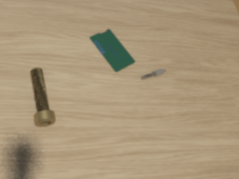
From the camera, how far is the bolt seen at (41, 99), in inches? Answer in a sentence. The camera is 15.0 in from the bolt seen at (41, 99).
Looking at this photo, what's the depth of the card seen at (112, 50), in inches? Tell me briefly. Roughly 20.4 in.
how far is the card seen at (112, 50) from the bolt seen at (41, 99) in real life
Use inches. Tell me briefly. Straight line: 7.5 in.
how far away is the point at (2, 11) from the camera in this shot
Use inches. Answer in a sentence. The depth is 17.7 in.
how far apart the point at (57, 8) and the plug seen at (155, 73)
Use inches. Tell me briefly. About 8.8 in, straight-line.
